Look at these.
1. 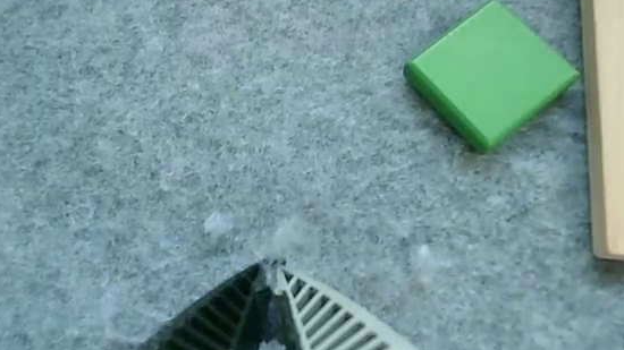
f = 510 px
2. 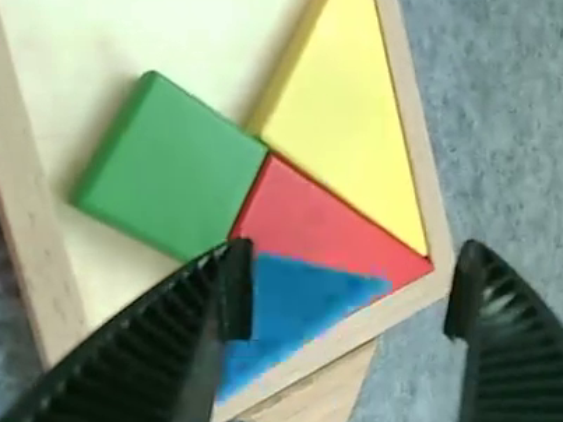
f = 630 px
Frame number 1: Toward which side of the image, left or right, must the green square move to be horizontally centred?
left
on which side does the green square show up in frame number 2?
left
